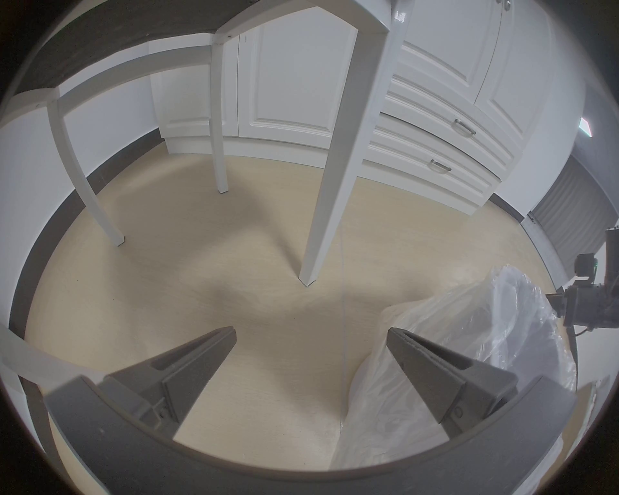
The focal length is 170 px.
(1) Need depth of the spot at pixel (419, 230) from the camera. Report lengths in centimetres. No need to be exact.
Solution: 50 cm
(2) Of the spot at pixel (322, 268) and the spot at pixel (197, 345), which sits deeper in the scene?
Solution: the spot at pixel (322, 268)
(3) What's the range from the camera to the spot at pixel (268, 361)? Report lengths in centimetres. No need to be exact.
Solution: 22 cm
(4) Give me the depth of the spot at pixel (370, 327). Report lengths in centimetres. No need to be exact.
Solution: 28 cm
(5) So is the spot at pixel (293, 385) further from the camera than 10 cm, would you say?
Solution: yes
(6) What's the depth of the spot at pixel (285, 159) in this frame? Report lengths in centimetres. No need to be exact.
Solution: 61 cm
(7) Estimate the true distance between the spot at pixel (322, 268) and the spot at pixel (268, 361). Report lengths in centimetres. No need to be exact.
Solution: 20 cm
